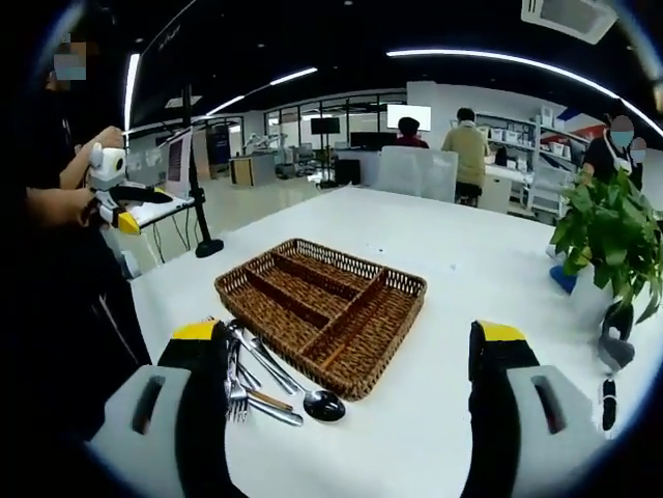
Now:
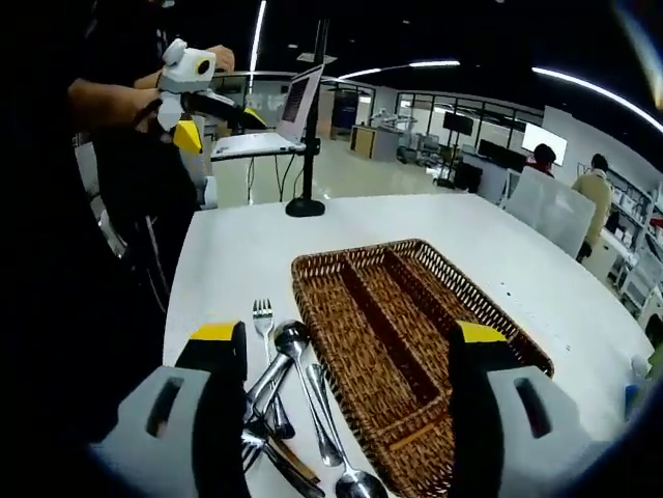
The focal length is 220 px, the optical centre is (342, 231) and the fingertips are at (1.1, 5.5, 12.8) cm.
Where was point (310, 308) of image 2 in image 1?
[238, 306]
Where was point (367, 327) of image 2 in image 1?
[276, 305]
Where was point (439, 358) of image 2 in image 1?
[332, 306]
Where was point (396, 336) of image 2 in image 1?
[297, 303]
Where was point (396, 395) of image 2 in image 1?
[310, 336]
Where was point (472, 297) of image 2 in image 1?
[344, 261]
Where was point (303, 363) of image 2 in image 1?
[246, 340]
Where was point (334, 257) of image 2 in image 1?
[239, 271]
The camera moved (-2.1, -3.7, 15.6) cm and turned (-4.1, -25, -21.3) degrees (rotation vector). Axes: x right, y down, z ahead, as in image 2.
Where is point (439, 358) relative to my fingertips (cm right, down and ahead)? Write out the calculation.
Match in image 1: (332, 306)
Lens distortion: too large to triangulate
Estimated depth ≈ 23.0 cm
Right of the camera ≈ 12.6 cm
Down from the camera ≈ 16.6 cm
From the fingertips = (right, down, depth) − fingertips = (12.6, 16.6, 23.0) − (1.1, 5.5, 12.8) = (11.5, 11.1, 10.2) cm
Between the fingers? no
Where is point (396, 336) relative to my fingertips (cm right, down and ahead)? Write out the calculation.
Match in image 1: (297, 303)
Lens distortion: too large to triangulate
Estimated depth ≈ 22.6 cm
Right of the camera ≈ 6.1 cm
Down from the camera ≈ 12.1 cm
From the fingertips = (right, down, depth) − fingertips = (6.1, 12.1, 22.6) − (1.1, 5.5, 12.8) = (5.0, 6.6, 9.8) cm
Between the fingers? no
